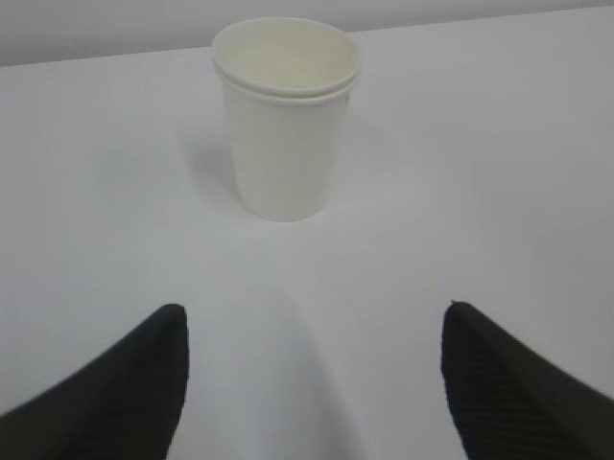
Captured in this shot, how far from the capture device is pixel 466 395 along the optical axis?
10.1cm

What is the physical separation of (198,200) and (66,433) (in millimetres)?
204

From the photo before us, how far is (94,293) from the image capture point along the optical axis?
8.44 inches

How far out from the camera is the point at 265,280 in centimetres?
22.7

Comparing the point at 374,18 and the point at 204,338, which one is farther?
the point at 374,18

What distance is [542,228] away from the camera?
0.266 meters

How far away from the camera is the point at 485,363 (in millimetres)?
93

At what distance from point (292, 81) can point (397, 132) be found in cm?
10.6

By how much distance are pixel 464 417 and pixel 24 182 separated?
0.259 metres

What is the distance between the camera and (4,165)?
274mm

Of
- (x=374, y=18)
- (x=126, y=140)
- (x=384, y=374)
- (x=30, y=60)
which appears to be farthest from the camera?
(x=374, y=18)

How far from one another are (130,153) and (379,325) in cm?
18.3

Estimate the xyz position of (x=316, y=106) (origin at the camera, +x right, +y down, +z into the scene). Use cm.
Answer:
(0.4, -4.6, 20.3)

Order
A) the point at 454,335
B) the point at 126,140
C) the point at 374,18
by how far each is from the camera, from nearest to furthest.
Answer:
the point at 454,335, the point at 126,140, the point at 374,18

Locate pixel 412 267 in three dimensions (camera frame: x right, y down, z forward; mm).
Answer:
(53, 27, 238)

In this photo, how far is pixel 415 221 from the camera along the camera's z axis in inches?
10.38

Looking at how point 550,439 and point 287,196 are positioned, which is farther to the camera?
point 287,196

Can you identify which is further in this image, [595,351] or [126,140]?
[126,140]

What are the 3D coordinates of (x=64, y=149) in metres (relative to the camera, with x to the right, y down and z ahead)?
(-0.147, -0.039, 0.288)

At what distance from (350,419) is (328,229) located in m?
0.102

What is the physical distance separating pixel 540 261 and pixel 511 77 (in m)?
0.214

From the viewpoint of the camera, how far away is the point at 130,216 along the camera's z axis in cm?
25.2

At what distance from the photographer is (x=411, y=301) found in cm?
22.3
